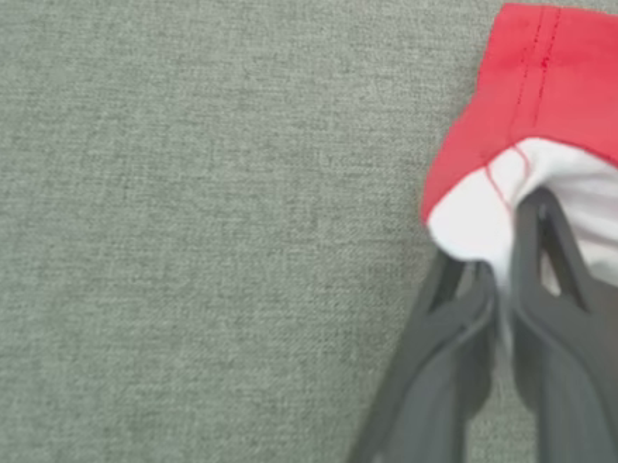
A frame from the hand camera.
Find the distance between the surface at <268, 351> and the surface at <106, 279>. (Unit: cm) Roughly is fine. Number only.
4
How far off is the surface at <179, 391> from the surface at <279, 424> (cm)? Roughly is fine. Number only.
2
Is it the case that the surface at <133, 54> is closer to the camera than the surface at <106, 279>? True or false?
False.
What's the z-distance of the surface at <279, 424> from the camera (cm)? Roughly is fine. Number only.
15
